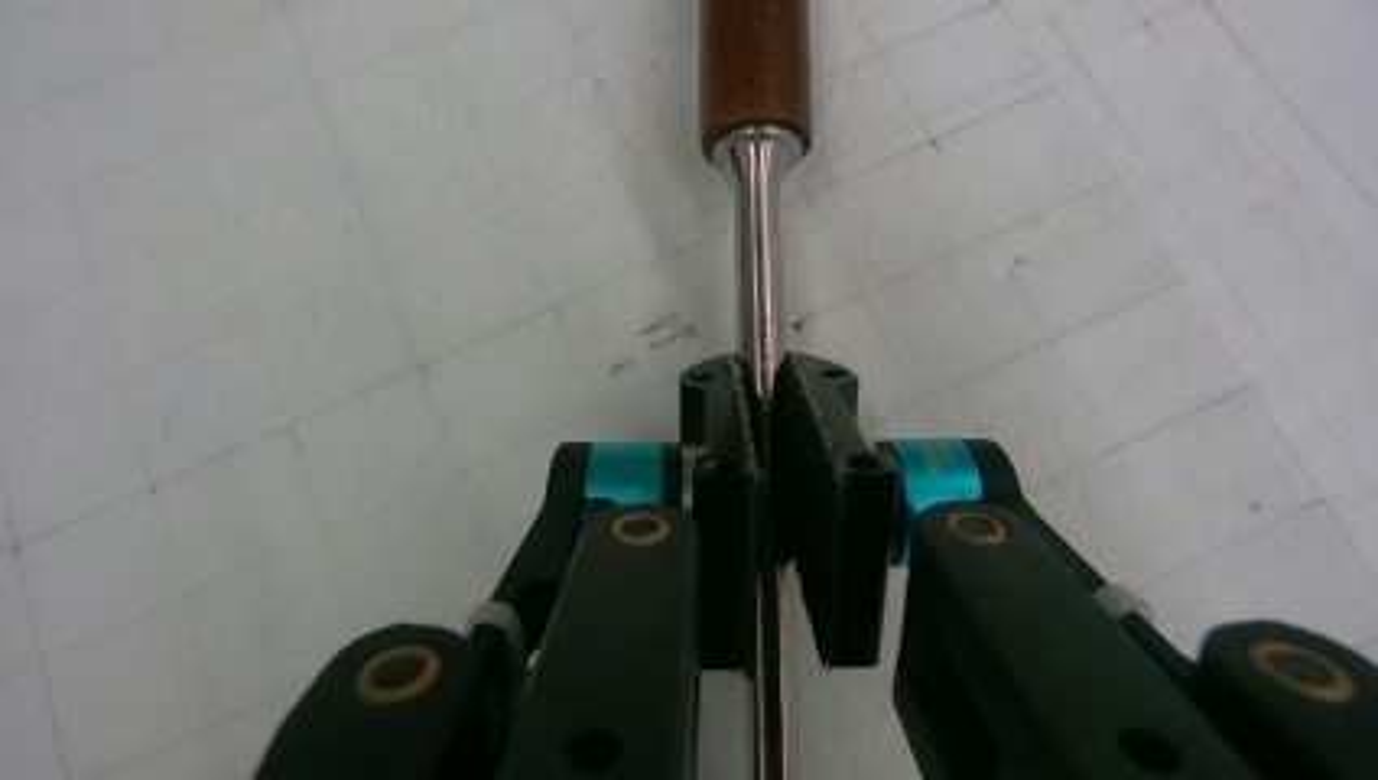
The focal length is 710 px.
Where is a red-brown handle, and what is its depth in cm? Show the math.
Pixel: (752, 60)
Opposite edges: (703, 79), (807, 79)
Apparent span = 807 - 703 = 104 px
Actual span ~ 1.4 cm
Distance = focal length * actual span / apparent span = 710 * 1.4 / 104 = 9.6 cm
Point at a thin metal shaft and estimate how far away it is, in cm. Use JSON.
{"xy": [758, 154], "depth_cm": 9.4}
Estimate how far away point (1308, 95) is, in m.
0.120
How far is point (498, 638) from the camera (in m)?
0.062
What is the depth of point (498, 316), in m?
0.120
